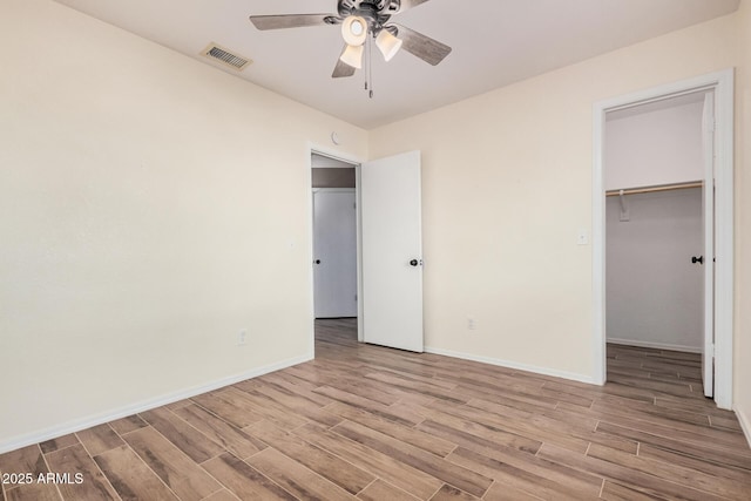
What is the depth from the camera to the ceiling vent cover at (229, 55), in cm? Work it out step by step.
Edge pixels: (205, 48), (247, 67)
Physical size parallel to the image plane ≈ 34.2 cm
Size in pixels = √((247 − 205)² + (67 − 48)²) = 46 px
Focal length ≈ 350 px
Distance = focal length × physical size / size in pixels = 350 × 34.2 / 46 = 260.2 cm
